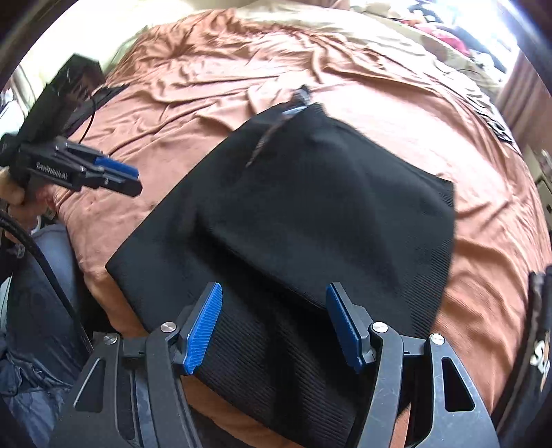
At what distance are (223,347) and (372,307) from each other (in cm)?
10.3

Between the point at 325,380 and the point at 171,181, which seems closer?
the point at 325,380

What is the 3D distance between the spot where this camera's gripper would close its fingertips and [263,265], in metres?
0.030

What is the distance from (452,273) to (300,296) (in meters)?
0.176

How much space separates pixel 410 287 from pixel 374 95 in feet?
1.197

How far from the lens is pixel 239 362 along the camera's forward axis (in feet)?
0.396

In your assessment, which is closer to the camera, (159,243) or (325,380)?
(325,380)

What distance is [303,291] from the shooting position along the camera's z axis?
140mm

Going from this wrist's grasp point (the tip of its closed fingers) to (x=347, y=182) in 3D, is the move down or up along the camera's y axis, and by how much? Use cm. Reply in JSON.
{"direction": "up", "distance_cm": 7.9}

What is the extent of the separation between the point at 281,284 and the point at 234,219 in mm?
69

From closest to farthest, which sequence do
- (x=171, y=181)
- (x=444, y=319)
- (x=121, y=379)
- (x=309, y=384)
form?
(x=121, y=379), (x=309, y=384), (x=444, y=319), (x=171, y=181)

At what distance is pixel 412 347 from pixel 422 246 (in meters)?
0.128

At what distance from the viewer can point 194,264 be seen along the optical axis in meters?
0.169

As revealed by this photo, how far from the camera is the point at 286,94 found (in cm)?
32.9

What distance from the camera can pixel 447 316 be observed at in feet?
0.488

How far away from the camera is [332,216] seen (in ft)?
0.560

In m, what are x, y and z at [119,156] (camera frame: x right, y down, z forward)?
(-0.264, -0.130, 0.294)

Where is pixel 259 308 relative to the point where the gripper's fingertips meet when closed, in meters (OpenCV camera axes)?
(-0.010, 0.016, 0.014)

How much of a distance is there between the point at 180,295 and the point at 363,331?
13.2 cm

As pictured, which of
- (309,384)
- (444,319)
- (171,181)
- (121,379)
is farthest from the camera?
(171,181)

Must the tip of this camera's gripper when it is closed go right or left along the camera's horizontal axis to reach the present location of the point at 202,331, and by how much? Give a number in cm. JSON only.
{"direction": "left", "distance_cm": 3.3}

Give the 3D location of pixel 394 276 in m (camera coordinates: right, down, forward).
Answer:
(0.093, 0.034, 0.149)

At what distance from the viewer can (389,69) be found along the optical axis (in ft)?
1.339

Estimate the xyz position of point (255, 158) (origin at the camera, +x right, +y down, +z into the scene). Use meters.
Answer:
(-0.018, -0.072, 0.209)

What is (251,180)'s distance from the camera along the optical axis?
0.196 meters

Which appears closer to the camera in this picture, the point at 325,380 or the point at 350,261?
the point at 325,380

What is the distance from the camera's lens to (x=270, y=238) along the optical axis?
0.168m
